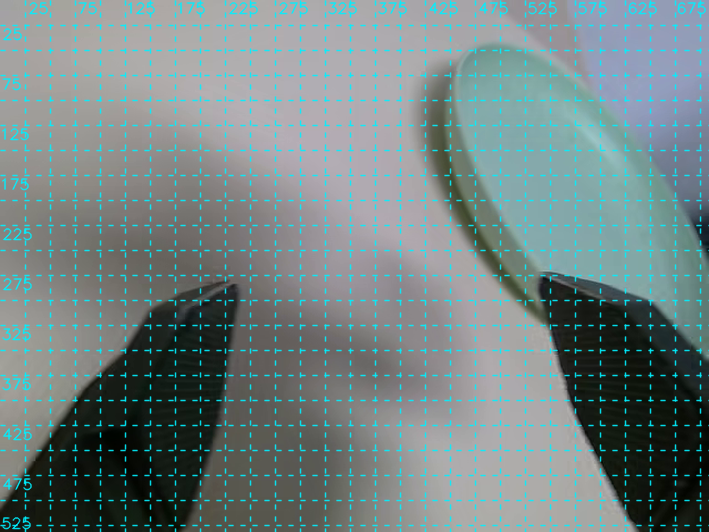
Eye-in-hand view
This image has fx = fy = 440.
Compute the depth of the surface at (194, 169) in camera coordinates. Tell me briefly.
Approximately 135 mm.
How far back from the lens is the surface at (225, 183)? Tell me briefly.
Around 138 mm.
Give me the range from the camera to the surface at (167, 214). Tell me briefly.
Looks like 123 mm.
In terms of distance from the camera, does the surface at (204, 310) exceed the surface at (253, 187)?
no
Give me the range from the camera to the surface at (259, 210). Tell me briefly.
139 mm from the camera.
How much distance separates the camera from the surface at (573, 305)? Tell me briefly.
Depth: 86 mm.
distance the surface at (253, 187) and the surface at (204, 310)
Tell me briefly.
Straight line: 72 mm.
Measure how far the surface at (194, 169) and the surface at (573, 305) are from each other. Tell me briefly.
Around 111 mm.
